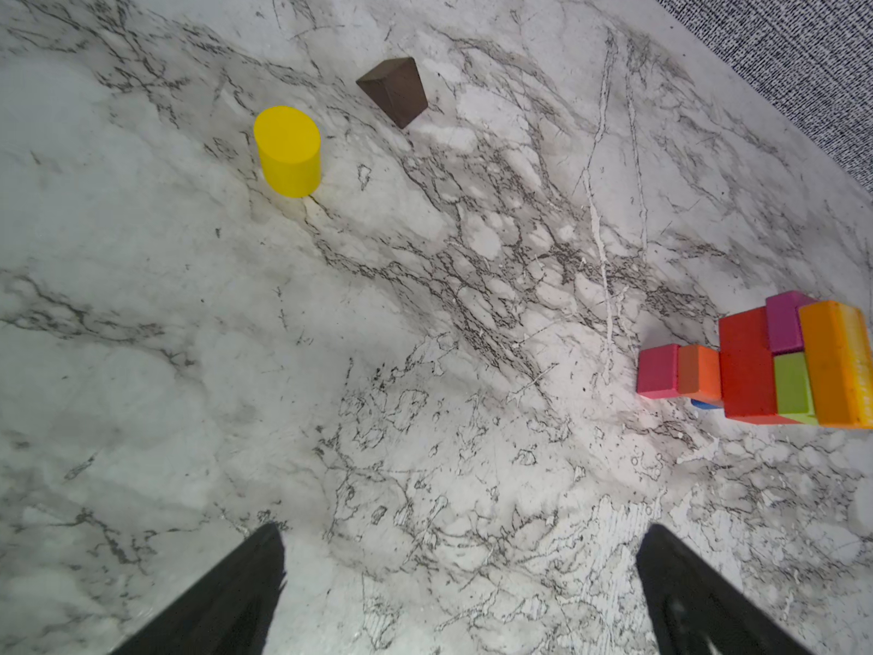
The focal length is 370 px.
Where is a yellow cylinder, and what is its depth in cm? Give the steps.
Location: (288, 150)
Edge pixels: (259, 158), (320, 144)
Apparent size = √((320 - 259)² + (158 - 144)²) = 63 px
Physical size ≈ 2.9 cm
Distance from the camera = focal length × physical size / apparent size = 370 × 2.9 / 63 = 17.0 cm
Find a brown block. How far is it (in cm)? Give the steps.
Location: (395, 90)
Edge pixels: (378, 106), (417, 71)
Apparent size = √((417 - 378)² + (106 - 71)²) = 52 px
Physical size ≈ 3.3 cm
Distance from the camera = focal length × physical size / apparent size = 370 × 3.3 / 52 = 23.5 cm
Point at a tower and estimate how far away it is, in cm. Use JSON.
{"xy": [771, 363], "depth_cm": 20.2}
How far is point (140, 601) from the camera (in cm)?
14.9
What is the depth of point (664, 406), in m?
0.268
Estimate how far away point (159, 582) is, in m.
0.152
